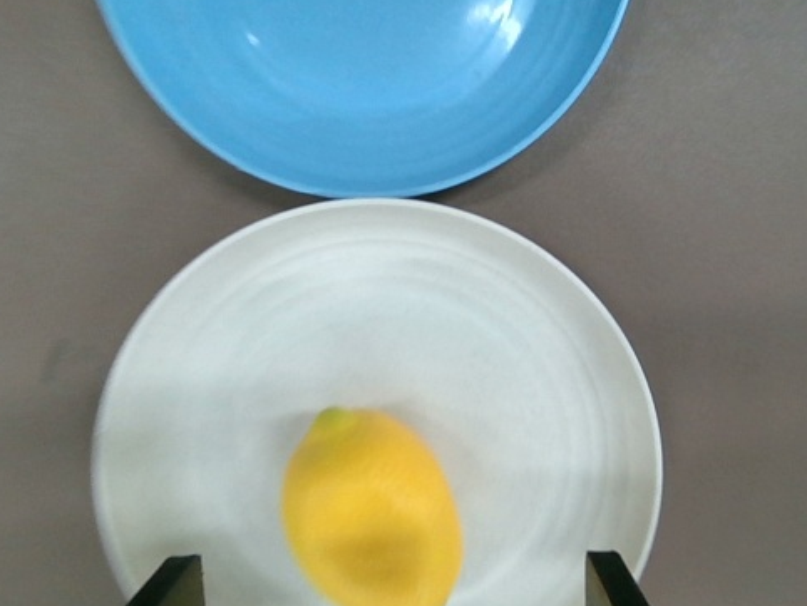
To center the gripper's aim on the blue plate seen at column 345, row 59, which vertical direction in the camera picture?
up
Could you estimate how far the lemon seen at column 369, row 509 is from the fingertips of the gripper, in mm? No need to be exact.
89 millimeters
Sideways move to line up with the blue plate seen at column 345, row 59, please. In mm, please. No need to be exact.
27 millimeters to the left
